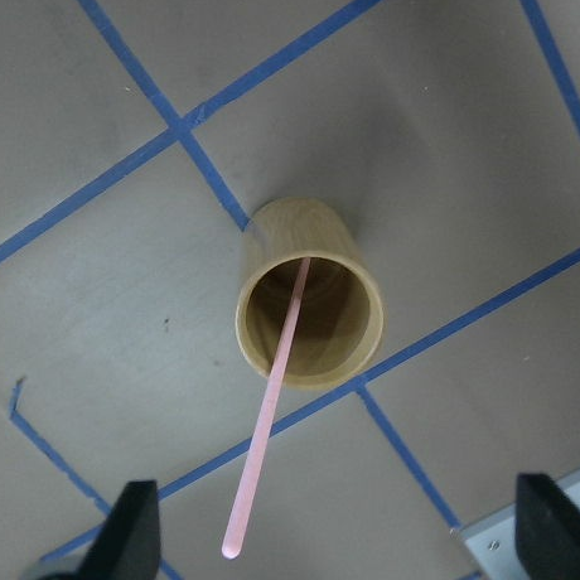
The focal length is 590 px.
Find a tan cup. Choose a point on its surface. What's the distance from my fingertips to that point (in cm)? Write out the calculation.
Where the fingertips would meet: at (333, 488), depth: about 16.0 cm
Tan cup: at (339, 330), depth: about 36.2 cm
Ahead = object depth - fingertip depth = 36.2 - 16.0 = 20.2 cm
Right of the fingertips: about 1.9 cm
Down from the fingertips: about -2.5 cm
Distance = sqrt(ahead^2 + right^2 + down^2) = sqrt(20.2^2 + 1.9^2 + (-2.5)^2) = 20.4 cm
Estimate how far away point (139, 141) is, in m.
0.397
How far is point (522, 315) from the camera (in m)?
0.459
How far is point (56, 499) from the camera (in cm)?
50.2
